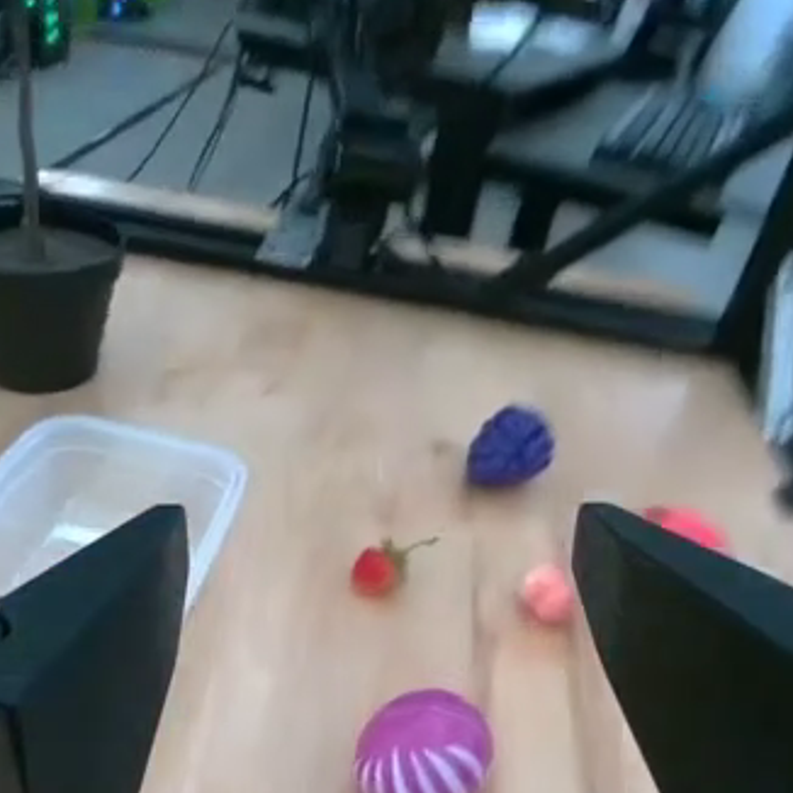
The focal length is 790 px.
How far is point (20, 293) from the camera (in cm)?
49.1
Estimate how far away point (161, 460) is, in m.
0.434
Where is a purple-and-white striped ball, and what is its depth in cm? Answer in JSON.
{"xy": [426, 745], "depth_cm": 30.2}
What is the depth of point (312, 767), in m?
0.336
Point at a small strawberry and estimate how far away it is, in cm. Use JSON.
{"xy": [378, 570], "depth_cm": 42.1}
